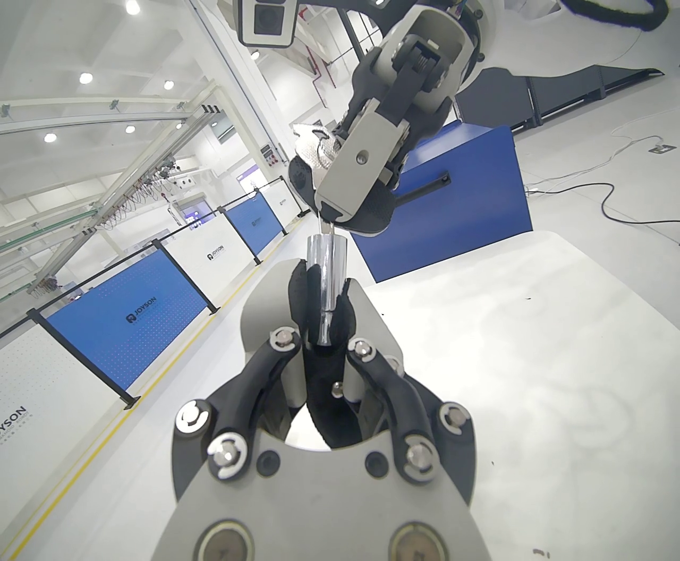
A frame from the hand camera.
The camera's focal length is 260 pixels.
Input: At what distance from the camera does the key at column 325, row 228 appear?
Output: about 4.8 in
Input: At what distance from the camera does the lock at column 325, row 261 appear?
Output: about 4.6 in
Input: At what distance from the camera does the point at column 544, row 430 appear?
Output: about 9.5 in
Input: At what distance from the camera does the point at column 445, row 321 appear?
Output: about 17.2 in
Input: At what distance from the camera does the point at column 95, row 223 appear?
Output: about 175.8 in
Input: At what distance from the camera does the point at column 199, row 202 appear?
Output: about 216.6 in
